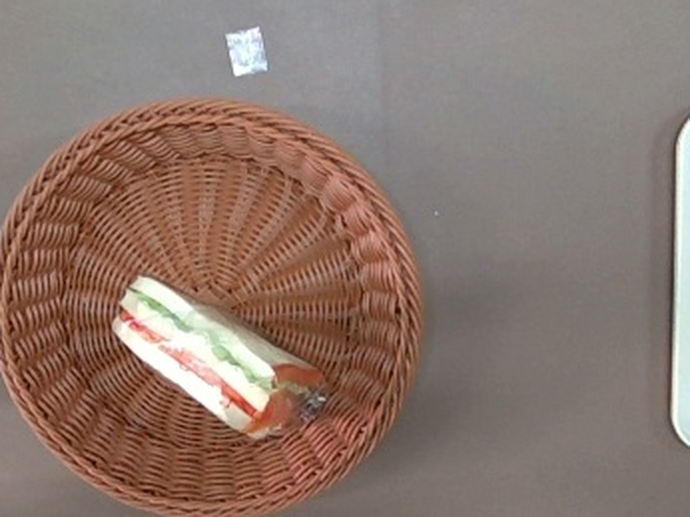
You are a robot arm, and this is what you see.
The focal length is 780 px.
Prompt: how far is the spot at column 270, row 214 from the spot at column 619, row 346 in real life
Options: 0.28m | 0.47m | 0.17m | 0.10m
Response: 0.28m

Prompt: Please report the distance between the lens and the spot at column 264, row 458.
Options: 1.12m | 0.57m
Response: 0.57m

Prompt: What's the depth to the spot at column 625, row 84?
Options: 1.19m | 0.57m
Response: 0.57m

Prompt: What is the distance between the camera and the spot at column 397, row 396?
Options: 4.08m | 1.05m | 2.07m | 0.53m
Response: 0.53m

